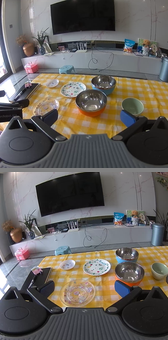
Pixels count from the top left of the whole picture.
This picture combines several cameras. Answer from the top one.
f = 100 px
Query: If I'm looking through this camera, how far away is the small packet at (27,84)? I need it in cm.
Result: approximately 61.0 centimeters
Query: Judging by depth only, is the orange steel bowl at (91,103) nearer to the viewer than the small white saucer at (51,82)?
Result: yes
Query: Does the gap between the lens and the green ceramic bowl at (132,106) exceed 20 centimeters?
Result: yes
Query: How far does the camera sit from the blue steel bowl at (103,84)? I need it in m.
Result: approximately 0.511 meters
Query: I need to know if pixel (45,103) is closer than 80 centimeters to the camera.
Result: yes
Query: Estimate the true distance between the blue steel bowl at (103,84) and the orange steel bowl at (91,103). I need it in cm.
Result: approximately 15.1 centimeters
